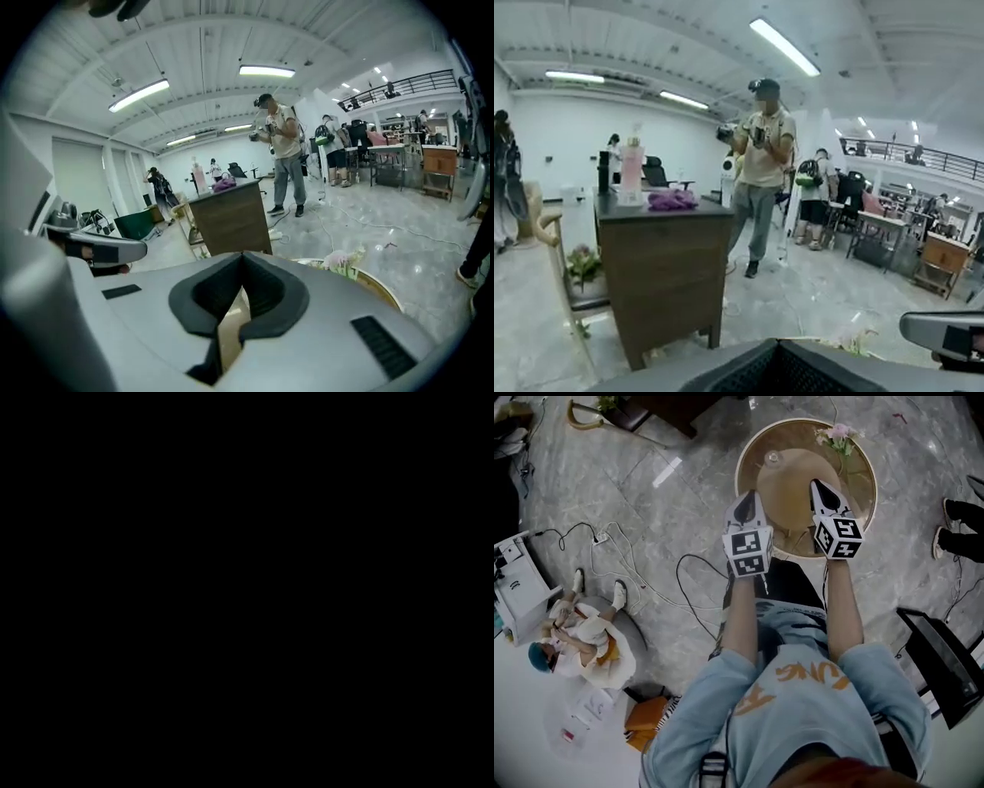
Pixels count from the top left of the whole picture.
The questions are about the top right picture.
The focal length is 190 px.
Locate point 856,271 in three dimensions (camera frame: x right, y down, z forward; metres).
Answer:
(1.518, 0.936, 2.020)

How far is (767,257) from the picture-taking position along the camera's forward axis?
2.18 metres

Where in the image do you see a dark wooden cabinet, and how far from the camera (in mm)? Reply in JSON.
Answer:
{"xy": [663, 264], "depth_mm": 612}

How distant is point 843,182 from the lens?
3.27m

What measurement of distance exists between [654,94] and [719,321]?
5.19 m

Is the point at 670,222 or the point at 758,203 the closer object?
the point at 670,222

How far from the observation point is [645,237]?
22.18 inches

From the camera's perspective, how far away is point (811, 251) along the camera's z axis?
261.9 cm

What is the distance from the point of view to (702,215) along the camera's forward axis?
66.8 centimetres

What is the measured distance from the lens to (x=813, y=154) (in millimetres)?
3634

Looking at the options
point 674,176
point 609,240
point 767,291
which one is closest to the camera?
point 609,240

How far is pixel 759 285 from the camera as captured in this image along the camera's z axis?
4.983 feet

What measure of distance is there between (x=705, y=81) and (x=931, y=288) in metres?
5.55

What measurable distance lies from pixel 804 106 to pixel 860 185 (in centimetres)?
197.7

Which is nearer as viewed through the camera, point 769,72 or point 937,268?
point 937,268

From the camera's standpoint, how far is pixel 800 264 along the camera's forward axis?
2090 millimetres

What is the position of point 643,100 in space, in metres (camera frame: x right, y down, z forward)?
(-2.262, -2.305, 4.378)

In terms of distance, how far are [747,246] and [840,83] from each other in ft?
10.01
